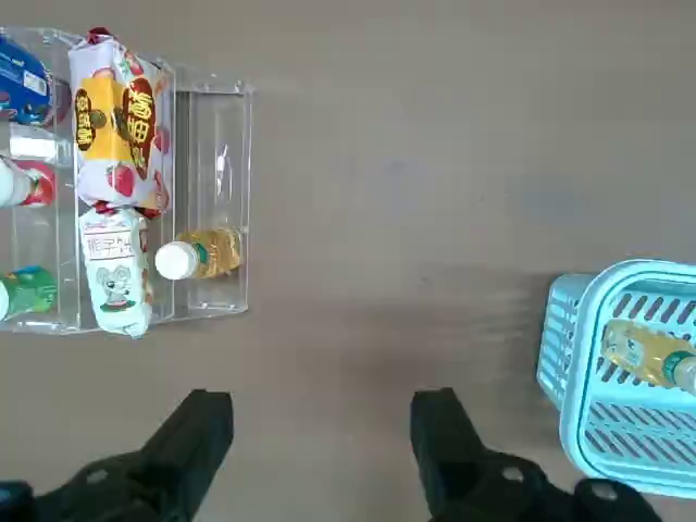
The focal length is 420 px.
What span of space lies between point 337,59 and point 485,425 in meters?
0.558

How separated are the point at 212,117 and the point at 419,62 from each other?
29.3 centimetres

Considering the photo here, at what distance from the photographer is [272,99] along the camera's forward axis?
57.8 centimetres

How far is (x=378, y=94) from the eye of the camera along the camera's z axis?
570 mm

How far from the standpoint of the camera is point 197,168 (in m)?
0.593

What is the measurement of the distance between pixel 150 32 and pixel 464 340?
2.020ft

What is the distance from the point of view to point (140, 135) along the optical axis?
0.456 m

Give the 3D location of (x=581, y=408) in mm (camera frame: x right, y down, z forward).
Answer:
(232, 144, 421)

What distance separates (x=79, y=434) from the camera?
645 mm

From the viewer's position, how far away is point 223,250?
529 mm

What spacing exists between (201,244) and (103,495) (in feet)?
1.396

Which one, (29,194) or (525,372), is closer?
(29,194)

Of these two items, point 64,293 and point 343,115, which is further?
point 343,115

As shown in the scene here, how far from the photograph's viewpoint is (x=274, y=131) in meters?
0.582

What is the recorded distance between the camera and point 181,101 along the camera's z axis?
58.4 cm

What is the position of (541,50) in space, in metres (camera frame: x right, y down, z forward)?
(0.252, -0.286, 0.553)

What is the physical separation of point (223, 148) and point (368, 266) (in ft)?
0.861

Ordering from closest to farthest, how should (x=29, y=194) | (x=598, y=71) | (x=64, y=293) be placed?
(x=29, y=194)
(x=64, y=293)
(x=598, y=71)

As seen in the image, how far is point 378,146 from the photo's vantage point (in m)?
0.577

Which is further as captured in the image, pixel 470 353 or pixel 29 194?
pixel 470 353

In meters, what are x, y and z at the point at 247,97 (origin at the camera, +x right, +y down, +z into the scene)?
(-0.144, -0.233, 0.579)

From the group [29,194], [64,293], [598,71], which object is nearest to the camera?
[29,194]

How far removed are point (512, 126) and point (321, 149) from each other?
261 mm
